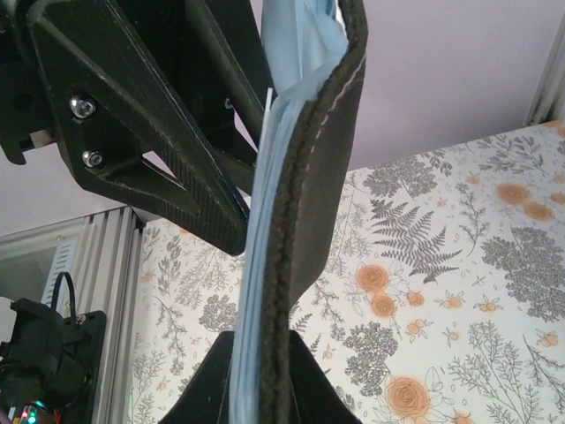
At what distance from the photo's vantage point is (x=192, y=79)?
137mm

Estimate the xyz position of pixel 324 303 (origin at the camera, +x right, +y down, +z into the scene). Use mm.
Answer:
(53, 116, 487)

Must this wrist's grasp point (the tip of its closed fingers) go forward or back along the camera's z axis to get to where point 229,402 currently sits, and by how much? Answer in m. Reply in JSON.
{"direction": "back", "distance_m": 0.033}

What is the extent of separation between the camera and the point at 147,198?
0.382 feet

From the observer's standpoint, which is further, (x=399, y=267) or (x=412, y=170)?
(x=412, y=170)

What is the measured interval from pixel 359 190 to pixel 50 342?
1.510 feet

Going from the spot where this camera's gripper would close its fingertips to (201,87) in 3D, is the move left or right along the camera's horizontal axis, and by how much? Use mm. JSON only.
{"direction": "left", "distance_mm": 24}

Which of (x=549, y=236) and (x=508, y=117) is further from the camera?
(x=508, y=117)

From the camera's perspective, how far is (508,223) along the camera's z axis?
1.700 ft

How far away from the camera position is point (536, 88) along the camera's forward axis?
0.628 metres

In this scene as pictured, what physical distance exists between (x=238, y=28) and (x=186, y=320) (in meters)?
0.451

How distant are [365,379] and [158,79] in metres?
0.409

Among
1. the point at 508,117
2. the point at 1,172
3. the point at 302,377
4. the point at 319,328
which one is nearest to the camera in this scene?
the point at 302,377

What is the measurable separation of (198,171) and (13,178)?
648mm

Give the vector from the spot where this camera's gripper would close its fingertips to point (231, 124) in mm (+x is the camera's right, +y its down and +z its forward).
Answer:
(-16, -70, 57)

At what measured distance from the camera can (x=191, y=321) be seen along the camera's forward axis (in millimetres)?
501

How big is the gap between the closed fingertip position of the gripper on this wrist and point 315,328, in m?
0.389

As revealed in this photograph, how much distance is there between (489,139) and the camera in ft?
2.055

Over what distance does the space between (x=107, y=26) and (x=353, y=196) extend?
0.527 m

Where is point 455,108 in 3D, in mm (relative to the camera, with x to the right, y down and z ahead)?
(277, -166, 627)

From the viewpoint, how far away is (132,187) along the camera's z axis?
119mm

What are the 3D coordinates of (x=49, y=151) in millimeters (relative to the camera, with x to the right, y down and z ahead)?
(-363, -94, 564)

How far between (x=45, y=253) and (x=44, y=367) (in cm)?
33.1

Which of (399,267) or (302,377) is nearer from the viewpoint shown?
(302,377)

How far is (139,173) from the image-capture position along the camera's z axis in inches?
4.92

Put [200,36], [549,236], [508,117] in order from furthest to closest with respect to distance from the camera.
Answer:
[508,117] → [549,236] → [200,36]

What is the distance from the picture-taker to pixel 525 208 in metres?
0.529
